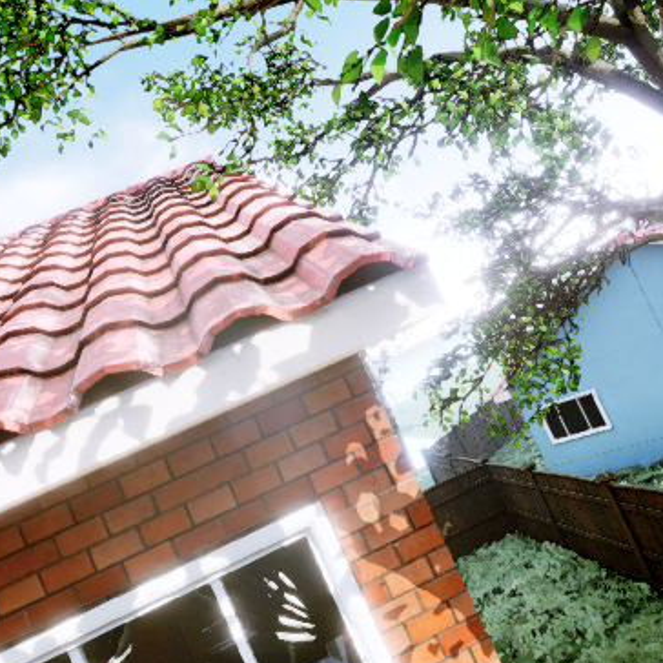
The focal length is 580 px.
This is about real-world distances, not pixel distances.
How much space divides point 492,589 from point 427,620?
1319 centimetres

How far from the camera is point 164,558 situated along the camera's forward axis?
2.76m

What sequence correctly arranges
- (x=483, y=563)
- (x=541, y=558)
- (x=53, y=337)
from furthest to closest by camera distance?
(x=483, y=563)
(x=541, y=558)
(x=53, y=337)

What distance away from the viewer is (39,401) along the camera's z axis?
7.70 feet

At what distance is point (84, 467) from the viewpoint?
2196 mm

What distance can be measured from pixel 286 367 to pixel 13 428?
1078 millimetres

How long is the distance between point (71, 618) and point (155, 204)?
3.74 metres

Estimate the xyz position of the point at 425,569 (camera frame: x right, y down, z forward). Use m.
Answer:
(0.47, 1.21, 2.92)

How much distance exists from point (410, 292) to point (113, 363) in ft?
4.06

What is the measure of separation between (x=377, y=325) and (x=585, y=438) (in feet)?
64.0

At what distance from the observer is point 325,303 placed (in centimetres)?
241

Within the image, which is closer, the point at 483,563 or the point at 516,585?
the point at 516,585

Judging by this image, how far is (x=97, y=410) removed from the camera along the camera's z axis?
88.1 inches

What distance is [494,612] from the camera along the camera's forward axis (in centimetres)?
1356

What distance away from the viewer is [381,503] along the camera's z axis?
295cm

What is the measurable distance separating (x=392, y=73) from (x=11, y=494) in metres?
11.1

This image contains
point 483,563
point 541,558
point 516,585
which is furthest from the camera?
point 483,563

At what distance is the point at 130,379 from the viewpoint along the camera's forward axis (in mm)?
2599

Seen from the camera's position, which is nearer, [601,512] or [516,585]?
[601,512]

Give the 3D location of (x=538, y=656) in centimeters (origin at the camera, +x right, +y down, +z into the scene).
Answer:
(391, 623, 1102)

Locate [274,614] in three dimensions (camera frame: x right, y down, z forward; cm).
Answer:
(-30, 146, 289)

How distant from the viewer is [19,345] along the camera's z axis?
2861 millimetres

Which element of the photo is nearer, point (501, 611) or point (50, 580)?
point (50, 580)
